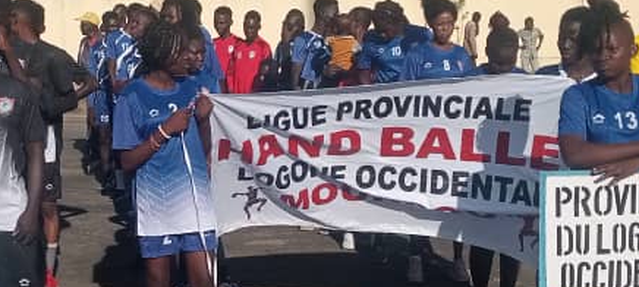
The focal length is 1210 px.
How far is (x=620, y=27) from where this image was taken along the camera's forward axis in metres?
5.26

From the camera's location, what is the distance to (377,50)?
379 inches

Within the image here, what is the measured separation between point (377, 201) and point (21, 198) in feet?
7.73

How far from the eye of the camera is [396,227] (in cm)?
732

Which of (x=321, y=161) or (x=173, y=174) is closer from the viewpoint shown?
(x=173, y=174)

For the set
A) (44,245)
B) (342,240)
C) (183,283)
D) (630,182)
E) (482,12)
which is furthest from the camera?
(482,12)

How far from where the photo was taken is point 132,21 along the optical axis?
11.0 m

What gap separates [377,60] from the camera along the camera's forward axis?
31.3 feet

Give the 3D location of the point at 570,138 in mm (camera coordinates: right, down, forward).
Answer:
(1073, -20, 5291)

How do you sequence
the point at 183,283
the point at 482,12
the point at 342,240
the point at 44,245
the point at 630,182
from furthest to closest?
1. the point at 482,12
2. the point at 342,240
3. the point at 183,283
4. the point at 44,245
5. the point at 630,182

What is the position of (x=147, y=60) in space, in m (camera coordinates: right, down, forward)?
(-0.85, -0.41, 5.93)

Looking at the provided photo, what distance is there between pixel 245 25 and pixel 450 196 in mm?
7023

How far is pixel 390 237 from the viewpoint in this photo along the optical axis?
393 inches

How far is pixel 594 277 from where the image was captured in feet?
17.0

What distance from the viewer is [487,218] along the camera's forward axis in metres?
7.07

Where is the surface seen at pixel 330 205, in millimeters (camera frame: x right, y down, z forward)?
(64, 380, 7375)

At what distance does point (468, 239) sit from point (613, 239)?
2.00m

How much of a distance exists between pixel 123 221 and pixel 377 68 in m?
3.13

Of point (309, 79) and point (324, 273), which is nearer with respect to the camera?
point (324, 273)

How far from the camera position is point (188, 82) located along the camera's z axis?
6.08 metres

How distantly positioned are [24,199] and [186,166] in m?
0.82

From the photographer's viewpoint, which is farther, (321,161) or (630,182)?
(321,161)

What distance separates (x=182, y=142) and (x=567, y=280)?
1983mm
